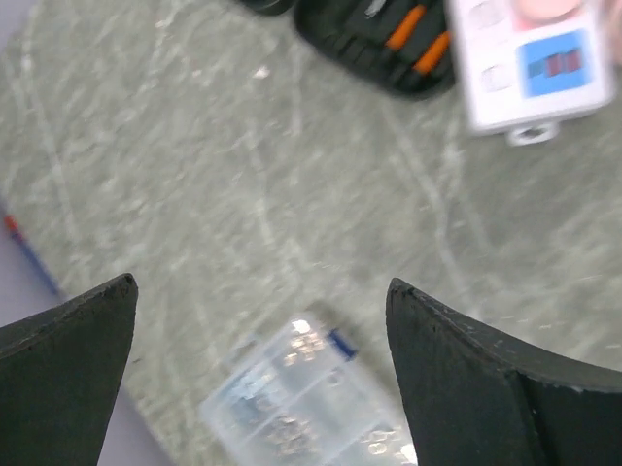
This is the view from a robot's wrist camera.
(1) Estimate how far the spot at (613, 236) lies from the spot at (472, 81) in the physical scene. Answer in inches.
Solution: approximately 6 in
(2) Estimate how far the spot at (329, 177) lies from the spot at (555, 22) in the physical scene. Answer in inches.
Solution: approximately 7 in
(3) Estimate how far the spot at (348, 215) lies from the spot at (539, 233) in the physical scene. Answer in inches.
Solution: approximately 6 in
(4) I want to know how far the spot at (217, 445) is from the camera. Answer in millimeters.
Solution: approximately 402 mm
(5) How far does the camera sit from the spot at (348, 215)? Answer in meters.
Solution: approximately 0.37 m
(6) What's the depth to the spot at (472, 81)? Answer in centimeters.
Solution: approximately 28 cm
